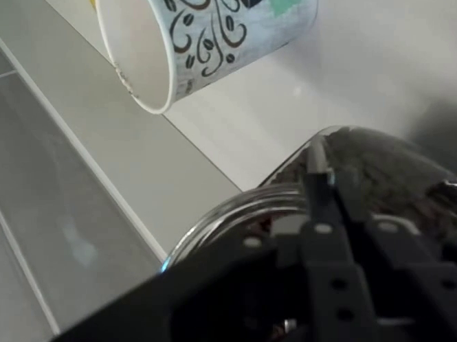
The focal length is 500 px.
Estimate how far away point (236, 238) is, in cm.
12.1
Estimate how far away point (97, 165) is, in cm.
52.6
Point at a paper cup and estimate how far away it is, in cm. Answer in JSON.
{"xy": [203, 11], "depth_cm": 26.1}
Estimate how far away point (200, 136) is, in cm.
52.5
